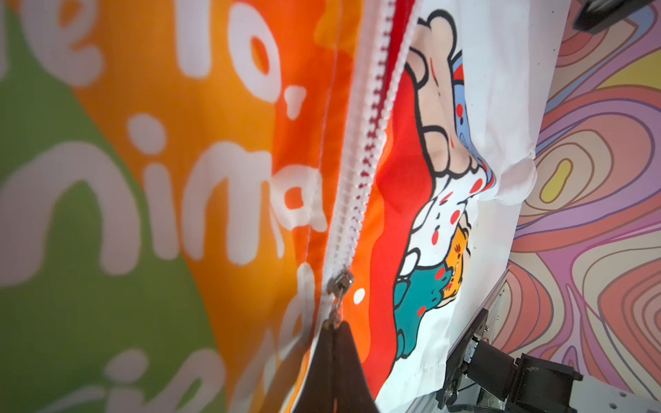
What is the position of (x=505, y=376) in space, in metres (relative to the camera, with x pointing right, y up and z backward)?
(0.262, -0.243, -0.345)

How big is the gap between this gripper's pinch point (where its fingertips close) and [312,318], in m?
0.009

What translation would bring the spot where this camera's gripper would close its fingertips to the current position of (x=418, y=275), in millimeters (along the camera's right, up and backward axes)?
(61, 3, -66)

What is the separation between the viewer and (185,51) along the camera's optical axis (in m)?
0.047

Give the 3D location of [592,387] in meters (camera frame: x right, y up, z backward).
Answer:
(0.317, -0.209, -0.278)

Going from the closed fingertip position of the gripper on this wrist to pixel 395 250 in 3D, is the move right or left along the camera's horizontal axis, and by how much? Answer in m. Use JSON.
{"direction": "right", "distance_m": 0.037}

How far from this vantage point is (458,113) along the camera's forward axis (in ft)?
0.550

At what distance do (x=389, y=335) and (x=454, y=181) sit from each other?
0.107m

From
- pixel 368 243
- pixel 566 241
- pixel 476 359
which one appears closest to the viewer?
pixel 368 243

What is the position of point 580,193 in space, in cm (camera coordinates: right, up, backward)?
(53.1, 1.9, -48.8)

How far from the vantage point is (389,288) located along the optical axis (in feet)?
0.473

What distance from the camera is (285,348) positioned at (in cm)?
9.1

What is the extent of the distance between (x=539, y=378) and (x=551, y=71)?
490mm

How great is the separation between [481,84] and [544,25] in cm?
26.4

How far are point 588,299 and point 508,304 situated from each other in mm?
154

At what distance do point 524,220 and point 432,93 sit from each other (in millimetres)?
618

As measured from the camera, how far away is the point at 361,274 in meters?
0.122

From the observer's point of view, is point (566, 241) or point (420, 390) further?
point (566, 241)

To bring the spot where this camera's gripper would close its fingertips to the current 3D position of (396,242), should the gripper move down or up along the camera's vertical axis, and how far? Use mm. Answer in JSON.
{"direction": "up", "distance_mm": 30}

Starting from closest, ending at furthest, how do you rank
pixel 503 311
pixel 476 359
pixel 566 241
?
pixel 476 359 → pixel 566 241 → pixel 503 311

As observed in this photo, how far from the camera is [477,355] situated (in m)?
0.382

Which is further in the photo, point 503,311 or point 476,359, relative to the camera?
point 503,311

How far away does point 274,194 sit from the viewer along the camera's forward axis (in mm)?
70

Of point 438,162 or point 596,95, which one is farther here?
point 596,95

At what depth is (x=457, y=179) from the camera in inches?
5.39

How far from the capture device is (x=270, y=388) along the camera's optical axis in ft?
0.301
